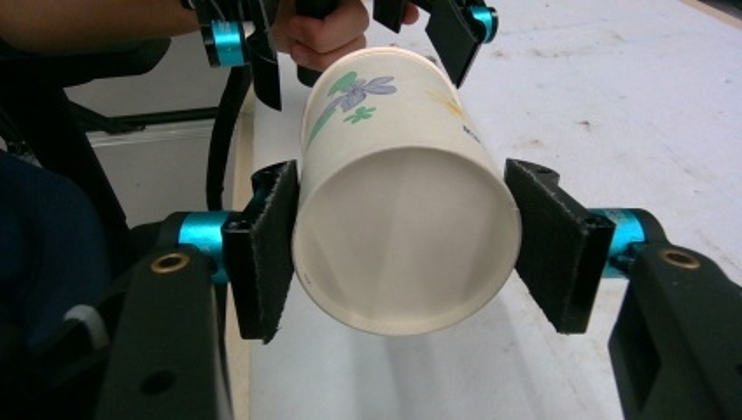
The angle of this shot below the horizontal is 48 degrees.
